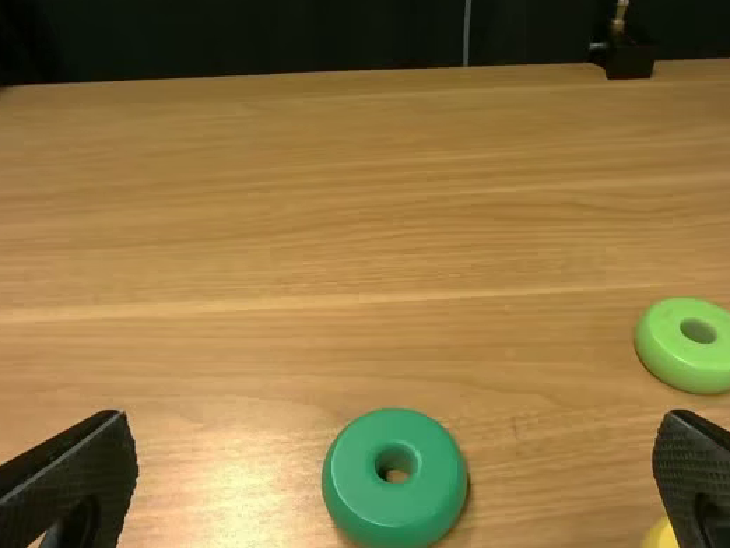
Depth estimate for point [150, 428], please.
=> 26 cm
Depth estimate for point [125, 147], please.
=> 47 cm
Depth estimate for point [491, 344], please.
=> 29 cm
